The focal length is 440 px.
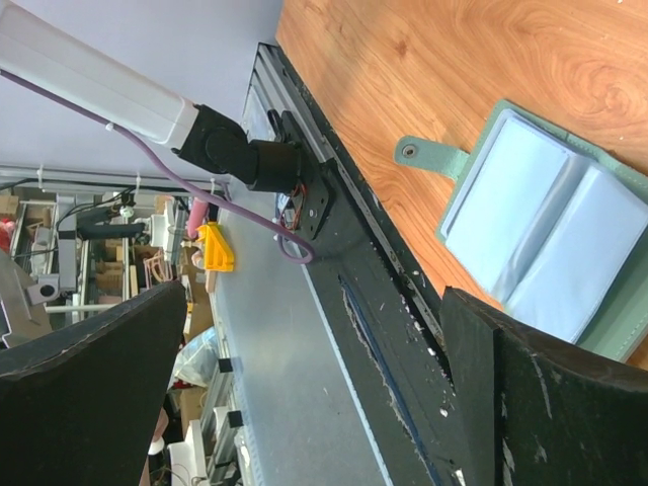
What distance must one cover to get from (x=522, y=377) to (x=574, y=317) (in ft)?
0.419

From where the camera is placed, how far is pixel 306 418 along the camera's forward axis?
0.526 metres

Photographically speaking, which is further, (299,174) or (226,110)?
(226,110)

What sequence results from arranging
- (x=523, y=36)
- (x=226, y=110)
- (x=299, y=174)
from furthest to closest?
(x=226, y=110), (x=299, y=174), (x=523, y=36)

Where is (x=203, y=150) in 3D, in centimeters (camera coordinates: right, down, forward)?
(-13.0, -10.0, 46.9)

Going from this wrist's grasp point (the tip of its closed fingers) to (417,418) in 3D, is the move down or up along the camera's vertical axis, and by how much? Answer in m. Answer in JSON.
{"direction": "down", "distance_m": 0.120}

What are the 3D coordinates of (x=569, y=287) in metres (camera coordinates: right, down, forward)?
(0.114, 0.020, 0.200)

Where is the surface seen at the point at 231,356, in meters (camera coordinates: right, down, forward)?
(-0.182, 0.224, 0.858)

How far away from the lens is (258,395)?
69.3cm

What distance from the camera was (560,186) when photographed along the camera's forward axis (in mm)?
219

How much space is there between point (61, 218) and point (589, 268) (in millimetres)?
864

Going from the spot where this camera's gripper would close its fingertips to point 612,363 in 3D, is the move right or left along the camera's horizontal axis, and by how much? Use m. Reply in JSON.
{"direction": "right", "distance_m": 0.059}

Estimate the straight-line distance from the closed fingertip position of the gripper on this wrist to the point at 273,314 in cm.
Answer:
50.4

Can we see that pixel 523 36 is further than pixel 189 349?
No

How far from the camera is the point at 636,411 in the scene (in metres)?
0.053

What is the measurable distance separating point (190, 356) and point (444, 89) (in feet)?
10.281

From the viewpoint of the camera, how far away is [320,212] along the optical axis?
0.489 metres

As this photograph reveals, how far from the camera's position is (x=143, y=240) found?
58.05 inches

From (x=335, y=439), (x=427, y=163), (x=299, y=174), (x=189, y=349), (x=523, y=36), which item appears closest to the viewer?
(x=523, y=36)

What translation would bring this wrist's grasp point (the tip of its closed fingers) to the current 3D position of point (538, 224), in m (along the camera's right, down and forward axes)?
(0.119, -0.027, 0.081)

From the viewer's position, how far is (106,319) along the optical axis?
0.353 ft

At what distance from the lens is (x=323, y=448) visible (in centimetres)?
48.2

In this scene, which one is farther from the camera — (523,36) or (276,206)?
(276,206)

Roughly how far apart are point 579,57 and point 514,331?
0.642ft

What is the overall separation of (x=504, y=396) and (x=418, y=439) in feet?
0.891

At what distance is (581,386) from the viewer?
0.213ft

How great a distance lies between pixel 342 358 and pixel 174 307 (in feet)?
1.078
